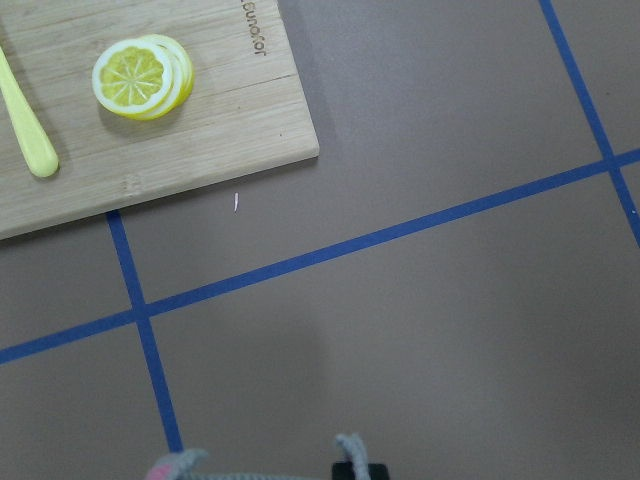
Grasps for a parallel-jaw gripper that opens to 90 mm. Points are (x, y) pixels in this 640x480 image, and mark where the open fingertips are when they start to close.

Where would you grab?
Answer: [[98, 116], [199, 52]]

